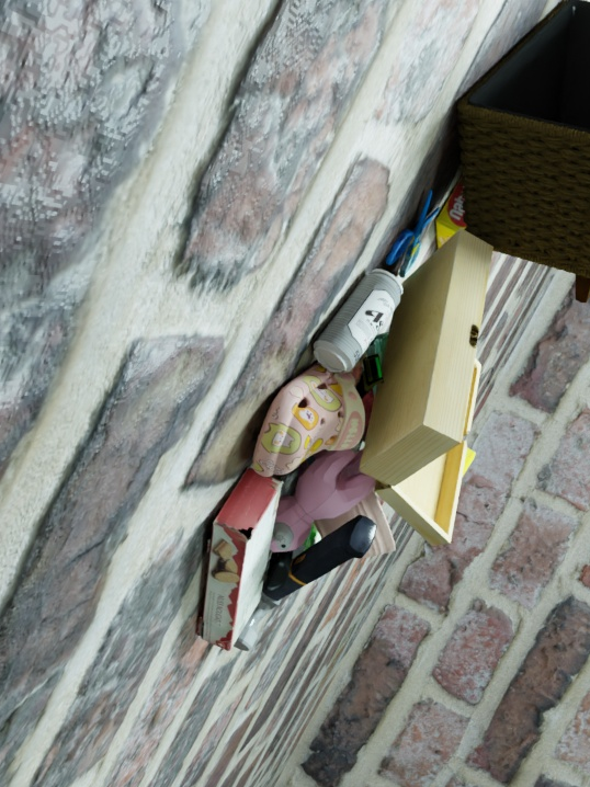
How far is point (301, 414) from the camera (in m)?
0.932
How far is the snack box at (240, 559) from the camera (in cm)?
104.4
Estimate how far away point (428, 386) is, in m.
1.013
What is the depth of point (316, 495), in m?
1.081
